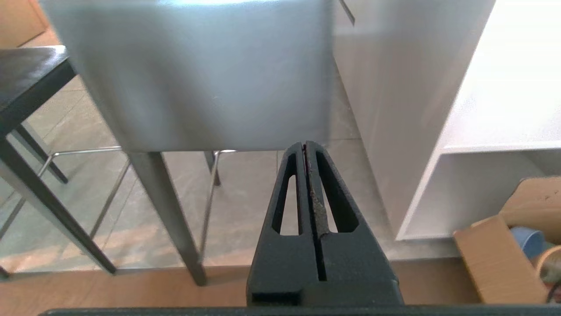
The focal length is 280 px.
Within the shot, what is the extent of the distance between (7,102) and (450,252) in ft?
3.925

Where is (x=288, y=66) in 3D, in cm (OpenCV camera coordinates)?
(0.7, -12.4, 37.3)

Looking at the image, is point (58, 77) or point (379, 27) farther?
point (379, 27)

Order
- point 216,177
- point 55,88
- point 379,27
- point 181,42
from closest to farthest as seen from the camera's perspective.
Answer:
point 181,42
point 55,88
point 379,27
point 216,177

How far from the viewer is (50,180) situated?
46.67 inches

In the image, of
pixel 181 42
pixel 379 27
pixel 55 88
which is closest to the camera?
pixel 181 42

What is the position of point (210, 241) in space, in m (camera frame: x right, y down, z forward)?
(-0.241, 0.272, 0.940)

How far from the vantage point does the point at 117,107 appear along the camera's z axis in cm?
42.8

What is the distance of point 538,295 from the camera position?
568 mm

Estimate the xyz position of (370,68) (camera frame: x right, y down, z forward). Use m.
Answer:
(0.308, -0.322, 0.983)

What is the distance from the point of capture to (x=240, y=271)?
0.862 meters

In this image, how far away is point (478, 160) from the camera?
97.3 centimetres

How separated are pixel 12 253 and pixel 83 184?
0.321m

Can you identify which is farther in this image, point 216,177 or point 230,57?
point 216,177

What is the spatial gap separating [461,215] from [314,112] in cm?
66.5

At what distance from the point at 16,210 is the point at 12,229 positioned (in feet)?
0.305

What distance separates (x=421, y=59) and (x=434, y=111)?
12.4 cm

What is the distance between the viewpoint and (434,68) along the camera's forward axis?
53.9 centimetres

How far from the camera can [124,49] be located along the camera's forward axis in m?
0.364

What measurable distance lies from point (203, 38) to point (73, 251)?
956 millimetres

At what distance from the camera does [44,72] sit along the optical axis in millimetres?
658

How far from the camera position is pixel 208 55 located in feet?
1.198

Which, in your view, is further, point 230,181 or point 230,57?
point 230,181
